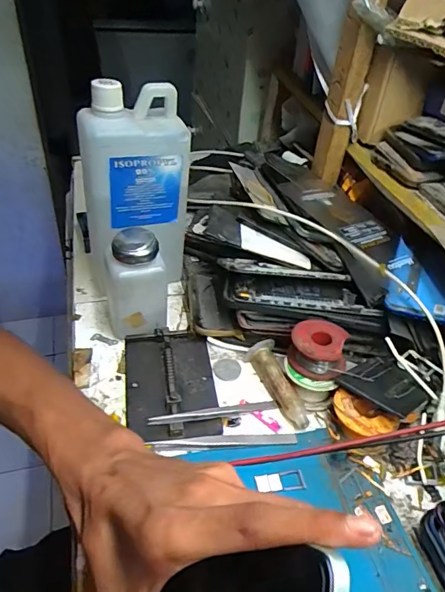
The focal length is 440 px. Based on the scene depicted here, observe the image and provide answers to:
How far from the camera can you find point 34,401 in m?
0.30

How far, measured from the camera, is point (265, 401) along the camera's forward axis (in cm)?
40.1

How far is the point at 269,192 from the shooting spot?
1.645 feet

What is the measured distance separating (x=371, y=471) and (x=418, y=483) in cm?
3.7

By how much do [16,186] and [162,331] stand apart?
3.879 ft

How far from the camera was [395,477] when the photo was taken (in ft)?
1.17

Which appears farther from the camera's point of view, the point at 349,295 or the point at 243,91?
the point at 243,91

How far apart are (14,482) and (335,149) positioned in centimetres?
124.2

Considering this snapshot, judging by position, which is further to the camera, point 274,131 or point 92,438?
point 274,131

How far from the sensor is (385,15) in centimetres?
41.5

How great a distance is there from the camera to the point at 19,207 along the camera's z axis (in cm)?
140.8

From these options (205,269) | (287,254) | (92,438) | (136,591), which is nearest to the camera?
(136,591)

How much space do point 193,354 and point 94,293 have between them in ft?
0.47

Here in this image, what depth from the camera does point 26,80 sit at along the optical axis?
1421 mm

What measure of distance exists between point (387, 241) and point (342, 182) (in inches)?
5.41

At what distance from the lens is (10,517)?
3.995ft

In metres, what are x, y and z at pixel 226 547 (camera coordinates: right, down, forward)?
(0.001, 0.097, 0.169)

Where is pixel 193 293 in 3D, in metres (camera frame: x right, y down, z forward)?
(-0.031, -0.002, 0.459)

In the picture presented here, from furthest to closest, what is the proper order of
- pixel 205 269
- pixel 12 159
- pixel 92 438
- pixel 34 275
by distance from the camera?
pixel 34 275 > pixel 12 159 > pixel 205 269 > pixel 92 438

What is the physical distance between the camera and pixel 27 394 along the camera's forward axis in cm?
31.1

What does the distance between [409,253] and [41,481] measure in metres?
1.23

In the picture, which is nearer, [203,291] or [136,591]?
[136,591]

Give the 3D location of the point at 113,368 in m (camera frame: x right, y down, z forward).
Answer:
(-0.103, 0.068, 0.414)
